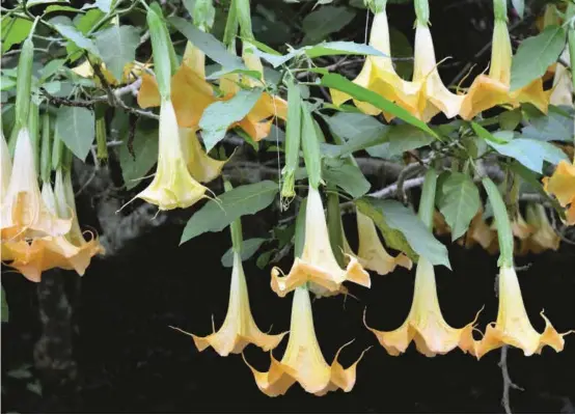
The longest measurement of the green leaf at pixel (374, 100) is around 0.15 meters.
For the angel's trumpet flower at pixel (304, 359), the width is 0.14 meters.
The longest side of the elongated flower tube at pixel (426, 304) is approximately 0.25 meters.
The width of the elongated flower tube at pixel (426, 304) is 0.15 meters.
